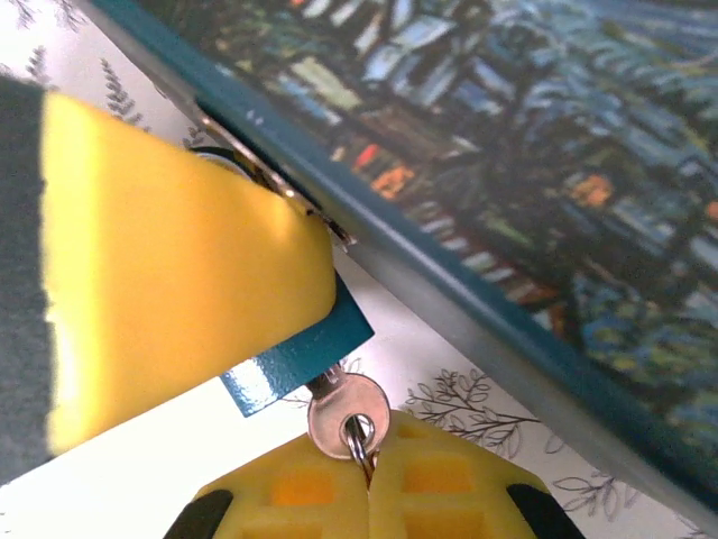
* **the surface at (352, 398) → the surface at (43, 277) length:** 0.050 m
* **camera depth of the surface at (558, 481):** 0.103 m
* **the surface at (43, 277) or the surface at (283, 361) nearer camera:** the surface at (43, 277)
* **distance camera to the surface at (352, 398):** 0.076 m
